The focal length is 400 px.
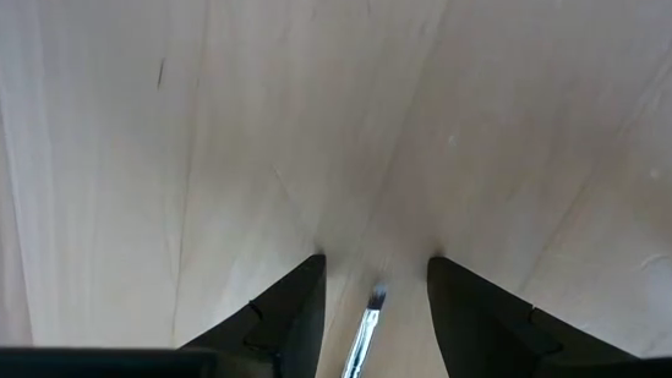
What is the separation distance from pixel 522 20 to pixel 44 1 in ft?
0.326

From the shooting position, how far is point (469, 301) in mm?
78

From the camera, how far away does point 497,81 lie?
3.34 inches

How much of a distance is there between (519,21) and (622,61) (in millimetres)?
24

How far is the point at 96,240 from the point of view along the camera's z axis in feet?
0.365

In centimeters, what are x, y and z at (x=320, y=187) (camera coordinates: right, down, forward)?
(-0.4, 0.0, 9.9)

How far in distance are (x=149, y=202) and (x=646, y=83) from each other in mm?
119

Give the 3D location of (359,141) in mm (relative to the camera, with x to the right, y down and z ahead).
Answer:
(5, -11, 93)

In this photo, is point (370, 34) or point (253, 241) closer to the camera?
point (370, 34)

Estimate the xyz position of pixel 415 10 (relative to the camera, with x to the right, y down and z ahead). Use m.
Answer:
(0.016, -0.036, 0.080)

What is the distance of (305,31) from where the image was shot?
8.4 cm

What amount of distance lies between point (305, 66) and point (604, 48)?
62 mm

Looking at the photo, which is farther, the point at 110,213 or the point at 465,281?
the point at 110,213

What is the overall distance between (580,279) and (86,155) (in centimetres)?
13.3

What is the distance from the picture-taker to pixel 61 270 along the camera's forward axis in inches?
4.60

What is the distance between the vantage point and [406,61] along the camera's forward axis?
85mm

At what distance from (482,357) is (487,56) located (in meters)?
0.060

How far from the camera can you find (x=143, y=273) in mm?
115

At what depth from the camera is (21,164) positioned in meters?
0.102

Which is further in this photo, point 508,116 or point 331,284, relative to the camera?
point 331,284

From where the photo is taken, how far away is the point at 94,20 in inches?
3.38
